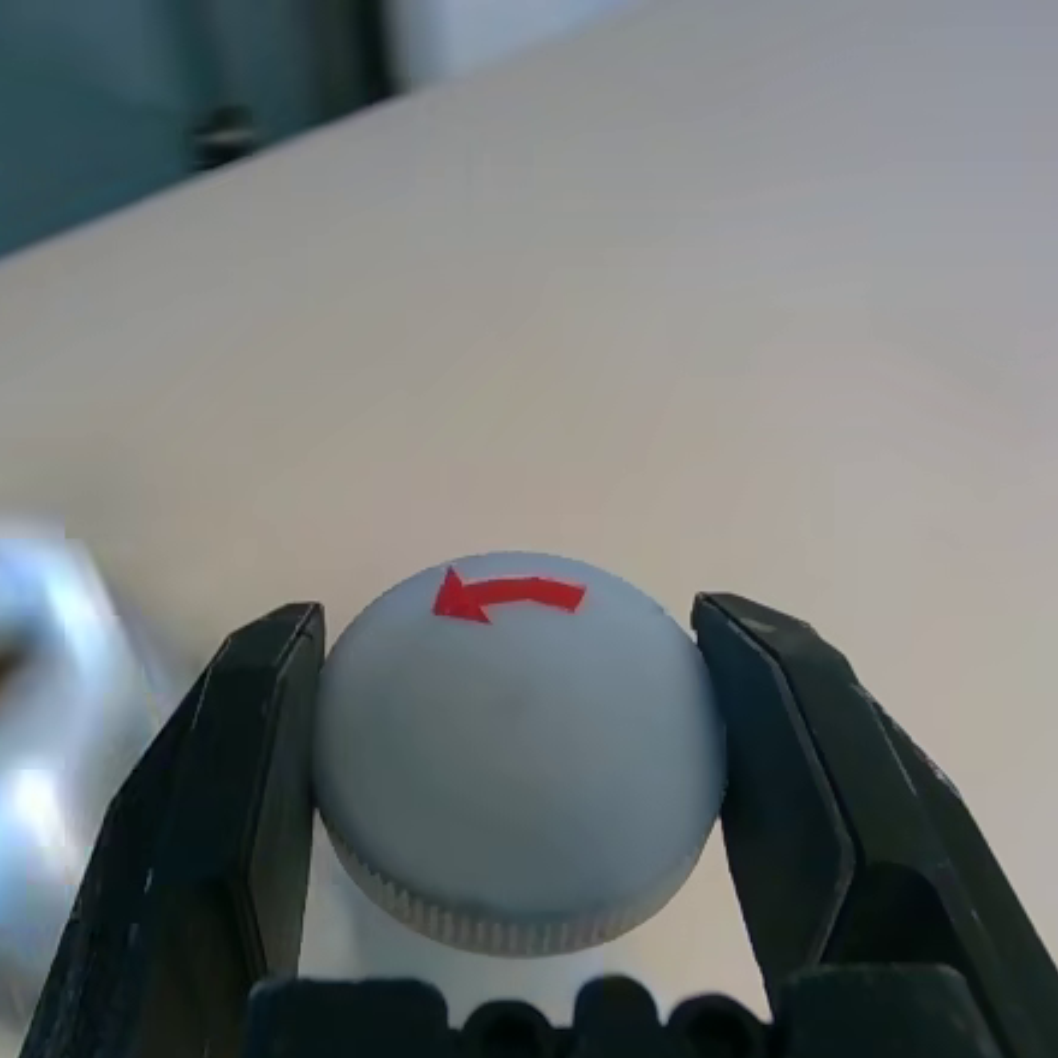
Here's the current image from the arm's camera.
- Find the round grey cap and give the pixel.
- (515, 744)
